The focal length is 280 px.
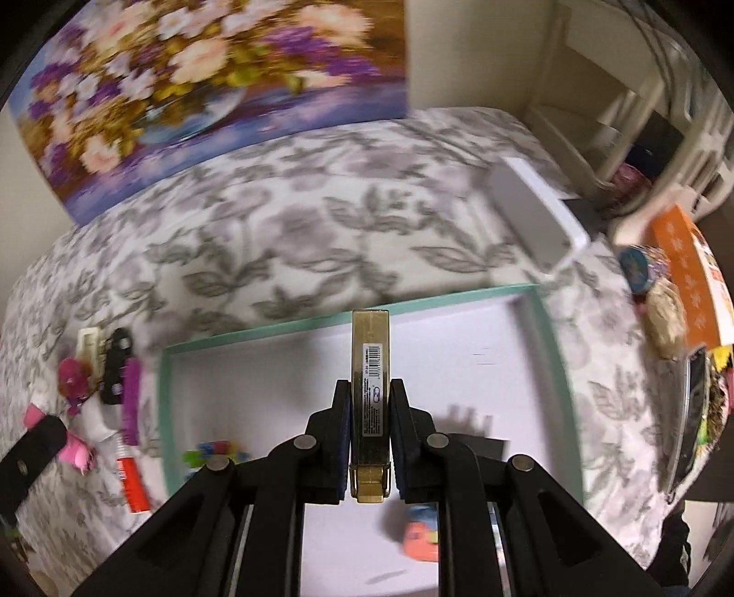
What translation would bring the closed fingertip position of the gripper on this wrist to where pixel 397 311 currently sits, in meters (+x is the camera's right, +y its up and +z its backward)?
(0.019, 0.039, -0.056)

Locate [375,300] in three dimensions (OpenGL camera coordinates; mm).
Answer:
(7, 12, -213)

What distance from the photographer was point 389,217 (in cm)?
24.0

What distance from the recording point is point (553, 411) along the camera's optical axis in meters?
0.168

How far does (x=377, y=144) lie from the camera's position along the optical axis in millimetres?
280

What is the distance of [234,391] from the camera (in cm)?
18.8

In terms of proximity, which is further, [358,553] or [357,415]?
[358,553]

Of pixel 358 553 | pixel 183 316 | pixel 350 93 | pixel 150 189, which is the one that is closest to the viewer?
pixel 358 553

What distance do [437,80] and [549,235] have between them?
305 mm

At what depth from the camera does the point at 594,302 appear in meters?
0.206

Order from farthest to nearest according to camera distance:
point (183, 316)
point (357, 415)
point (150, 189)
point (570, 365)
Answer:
point (150, 189) > point (183, 316) > point (570, 365) > point (357, 415)

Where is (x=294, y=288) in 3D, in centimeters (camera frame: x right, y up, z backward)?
(-5.7, 2.1, -21.9)

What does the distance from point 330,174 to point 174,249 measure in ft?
0.594

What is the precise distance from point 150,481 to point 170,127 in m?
0.398

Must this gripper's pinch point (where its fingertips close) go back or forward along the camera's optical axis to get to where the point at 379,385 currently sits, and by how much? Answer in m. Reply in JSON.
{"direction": "back", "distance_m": 0.022}

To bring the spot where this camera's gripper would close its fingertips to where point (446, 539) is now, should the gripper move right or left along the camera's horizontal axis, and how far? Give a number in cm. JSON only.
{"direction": "right", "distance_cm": 1.6}

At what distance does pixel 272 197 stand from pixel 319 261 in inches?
3.83

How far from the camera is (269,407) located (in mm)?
184

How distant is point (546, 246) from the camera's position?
0.202 metres

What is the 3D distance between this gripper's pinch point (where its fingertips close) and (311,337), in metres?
0.082

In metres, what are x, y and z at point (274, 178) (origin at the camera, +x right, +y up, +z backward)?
(-0.099, 0.147, -0.266)

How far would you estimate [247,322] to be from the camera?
0.680 feet

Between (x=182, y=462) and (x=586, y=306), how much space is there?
371mm

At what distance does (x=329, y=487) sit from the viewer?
0.211ft

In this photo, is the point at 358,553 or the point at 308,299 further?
the point at 308,299

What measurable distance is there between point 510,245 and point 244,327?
0.787 ft

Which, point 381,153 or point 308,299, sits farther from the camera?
point 381,153
